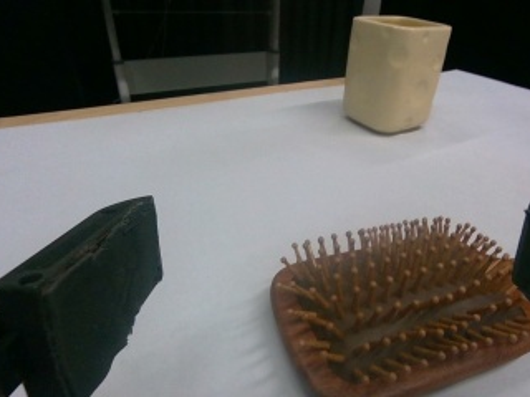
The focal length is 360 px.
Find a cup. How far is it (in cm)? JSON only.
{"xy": [396, 43], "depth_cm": 34.8}
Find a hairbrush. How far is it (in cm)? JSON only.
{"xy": [404, 313], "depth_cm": 17.3}
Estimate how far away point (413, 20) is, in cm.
40.8
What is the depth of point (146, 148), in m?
0.343
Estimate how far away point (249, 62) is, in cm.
188.3
